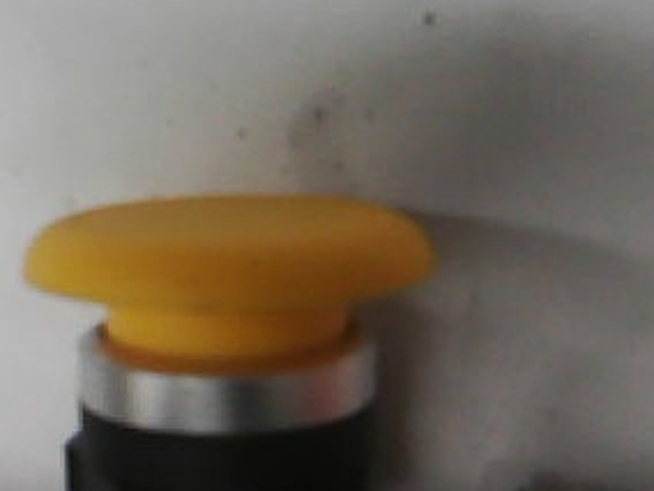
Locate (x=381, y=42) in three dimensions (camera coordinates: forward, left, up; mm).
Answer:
(125, -6, 22)

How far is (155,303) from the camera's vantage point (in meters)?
0.094

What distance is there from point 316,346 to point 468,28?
4.3 cm

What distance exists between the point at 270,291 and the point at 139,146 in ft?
0.133

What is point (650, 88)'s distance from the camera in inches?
4.94

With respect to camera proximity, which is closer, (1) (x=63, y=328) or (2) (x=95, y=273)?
(2) (x=95, y=273)

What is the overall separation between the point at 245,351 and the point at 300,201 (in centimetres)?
2.4

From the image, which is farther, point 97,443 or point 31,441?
point 31,441

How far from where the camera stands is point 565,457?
0.425 feet

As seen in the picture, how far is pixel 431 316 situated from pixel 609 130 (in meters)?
0.027

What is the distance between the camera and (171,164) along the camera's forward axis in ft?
0.417

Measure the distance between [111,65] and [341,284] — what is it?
4.6 centimetres

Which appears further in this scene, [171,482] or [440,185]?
[440,185]

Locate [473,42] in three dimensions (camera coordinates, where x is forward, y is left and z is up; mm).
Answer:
(125, -15, 21)

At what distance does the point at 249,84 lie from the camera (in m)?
0.126

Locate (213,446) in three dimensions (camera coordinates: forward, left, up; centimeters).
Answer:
(9.8, 1.0, -1.8)

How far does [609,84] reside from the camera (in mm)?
125

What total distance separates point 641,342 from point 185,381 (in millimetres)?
56

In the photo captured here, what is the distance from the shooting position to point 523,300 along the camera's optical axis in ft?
0.420

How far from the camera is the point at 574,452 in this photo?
13.0cm

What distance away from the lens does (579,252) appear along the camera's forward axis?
0.418ft
